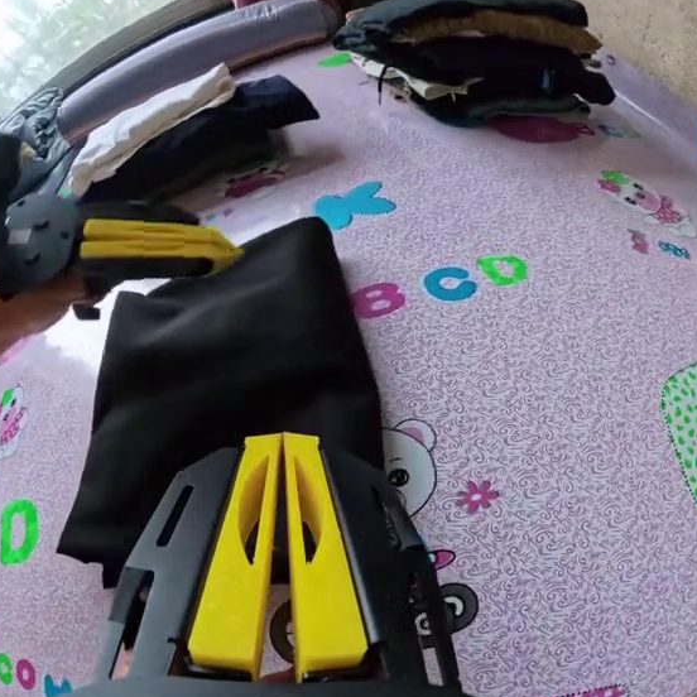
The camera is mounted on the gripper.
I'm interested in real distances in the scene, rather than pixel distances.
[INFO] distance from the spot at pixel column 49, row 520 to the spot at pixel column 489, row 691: 45.1 cm
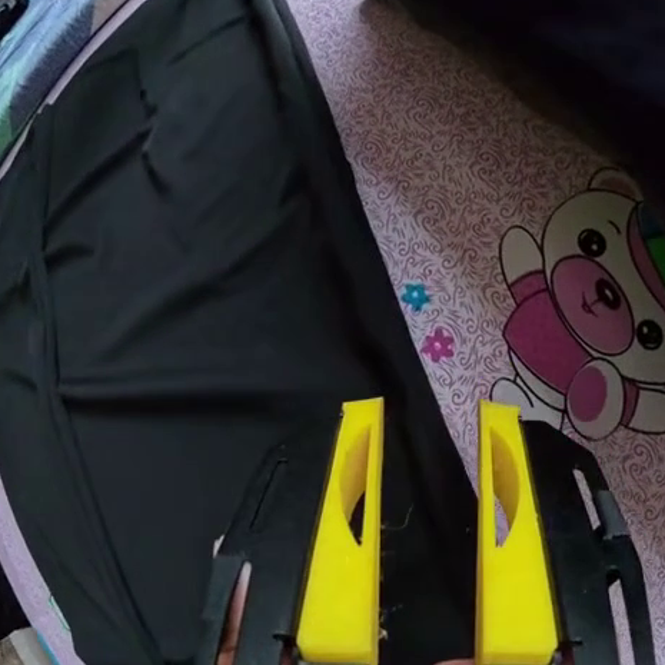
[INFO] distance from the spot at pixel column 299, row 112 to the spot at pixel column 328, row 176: 6.7 cm
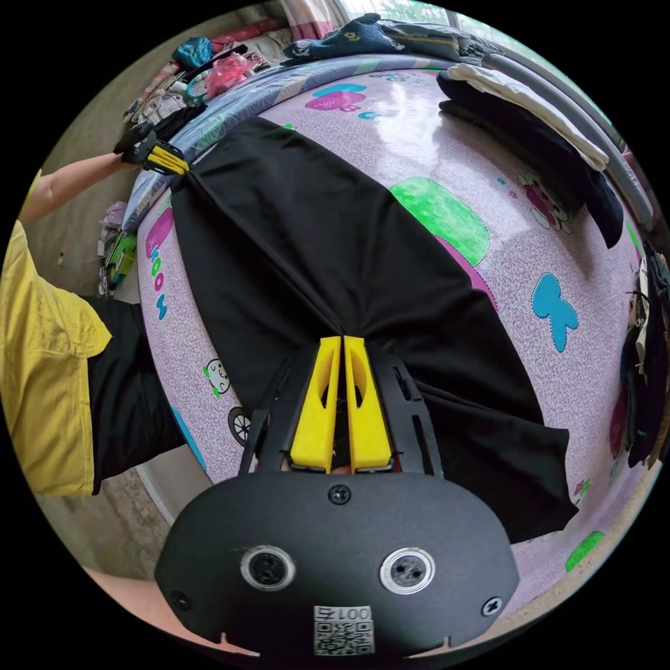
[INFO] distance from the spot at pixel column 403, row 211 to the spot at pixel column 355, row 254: 8.0 cm
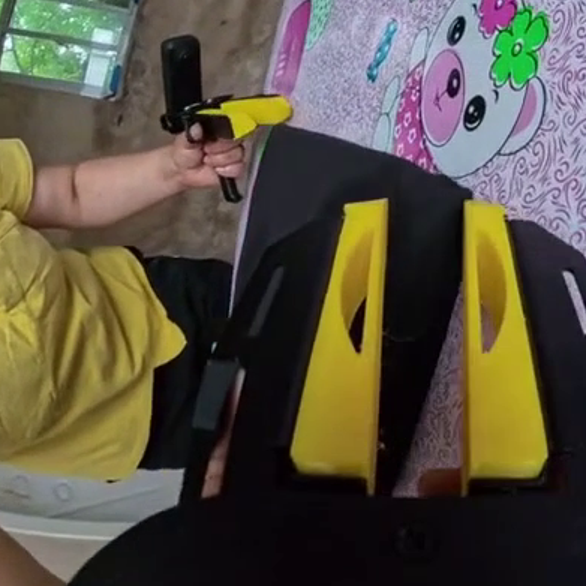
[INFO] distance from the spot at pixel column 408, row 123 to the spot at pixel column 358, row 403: 19.4 cm
